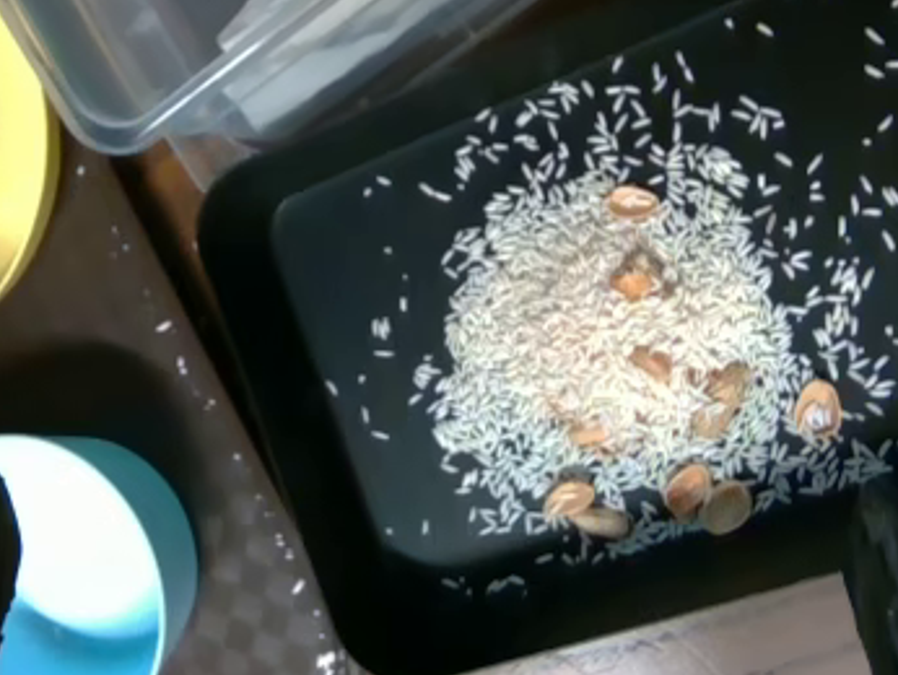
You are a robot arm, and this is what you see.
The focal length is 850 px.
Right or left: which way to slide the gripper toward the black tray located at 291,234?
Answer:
Left!
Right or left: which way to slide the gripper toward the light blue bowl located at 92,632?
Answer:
Left!
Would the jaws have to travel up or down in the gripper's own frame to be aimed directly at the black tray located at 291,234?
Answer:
You'd move down.
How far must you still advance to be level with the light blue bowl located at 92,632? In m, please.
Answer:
Estimated 0.18 metres.
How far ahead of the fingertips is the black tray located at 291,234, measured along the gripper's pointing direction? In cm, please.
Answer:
23 centimetres ahead.
